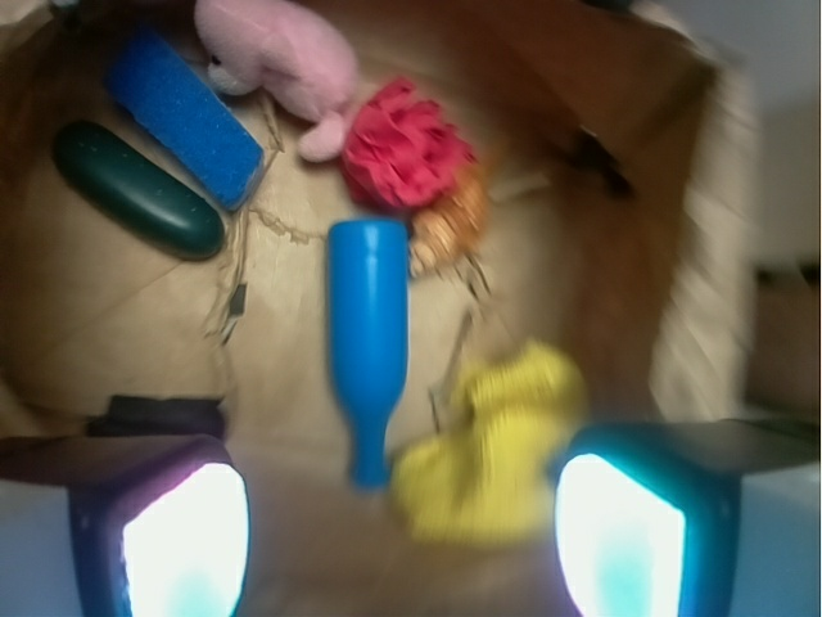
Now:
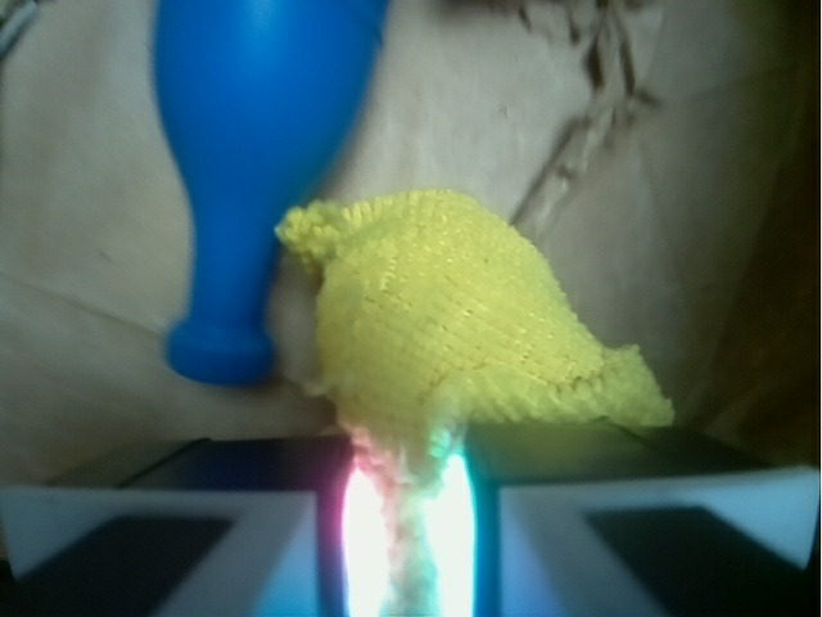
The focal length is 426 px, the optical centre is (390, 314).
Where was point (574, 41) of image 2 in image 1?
[462, 279]
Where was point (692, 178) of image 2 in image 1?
[526, 323]
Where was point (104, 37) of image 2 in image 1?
[272, 327]
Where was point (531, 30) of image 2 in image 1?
[442, 278]
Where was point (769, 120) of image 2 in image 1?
[561, 286]
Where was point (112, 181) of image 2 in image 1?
[287, 384]
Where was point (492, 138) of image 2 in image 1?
[434, 328]
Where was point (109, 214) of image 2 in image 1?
[288, 397]
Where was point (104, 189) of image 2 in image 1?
[284, 387]
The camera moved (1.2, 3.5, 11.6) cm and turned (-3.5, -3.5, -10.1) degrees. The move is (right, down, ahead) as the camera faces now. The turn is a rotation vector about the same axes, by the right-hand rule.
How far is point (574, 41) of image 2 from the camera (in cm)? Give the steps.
Match in image 1: (462, 279)
Lens distortion: too large to triangulate
Depth ≈ 8.4 cm
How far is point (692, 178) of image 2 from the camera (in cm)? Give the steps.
Match in image 1: (526, 323)
Lens distortion: too large to triangulate
Depth ≈ 9.0 cm
